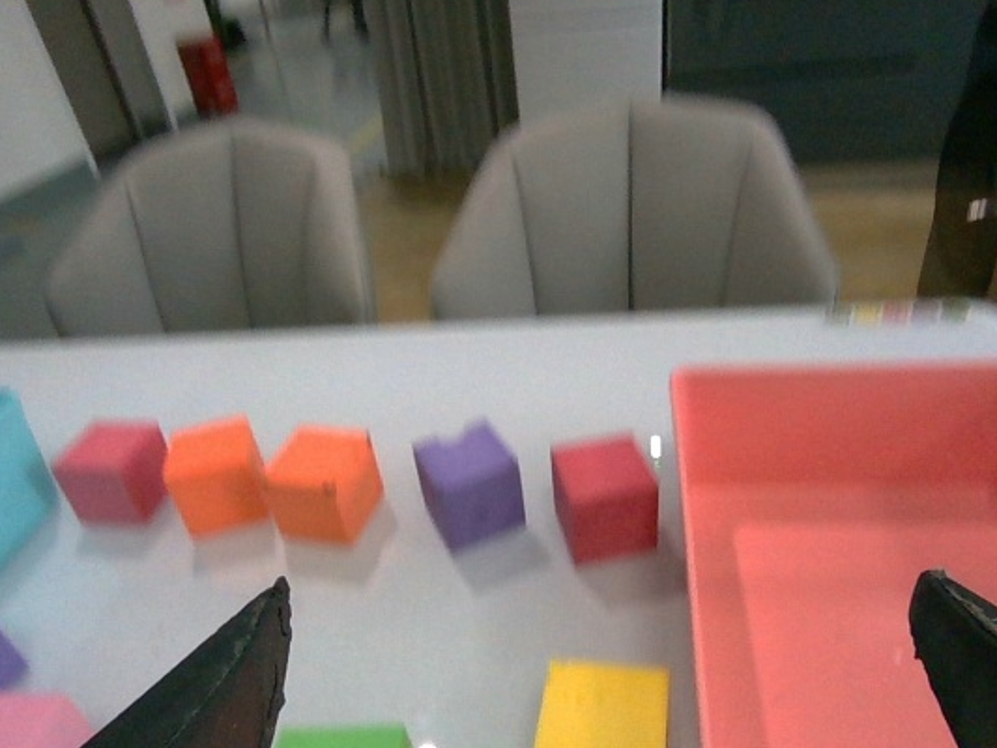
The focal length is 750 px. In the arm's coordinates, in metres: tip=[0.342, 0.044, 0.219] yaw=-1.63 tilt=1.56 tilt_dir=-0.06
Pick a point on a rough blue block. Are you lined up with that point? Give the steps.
Rough blue block: at (472, 485)
Spot straight below the gripper: below the picture
Offset right in the picture ≈ -0.059 m
Offset up in the picture ≈ 0.339 m
Picture right, in the arm's axes = (cos(yaw), sin(yaw)) = (cos(-1.63), sin(-1.63)) = (-0.059, -0.998)
Picture up, in the arm's axes = (-sin(yaw), cos(yaw)) = (0.998, -0.059)
Move = offset right · picture right + offset up · picture up = -0.059 · (-0.059, -0.998) + 0.339 · (0.998, -0.059) = (0.342, 0.039) m
New position = tip + move = (0.342, 0.044) + (0.342, 0.039) = (0.684, 0.083) m
Length of the move = √(0.342² + 0.039²) = 0.344 m
Lined up (within 0.02 m)? 0.344 ≥ 0.02, so no
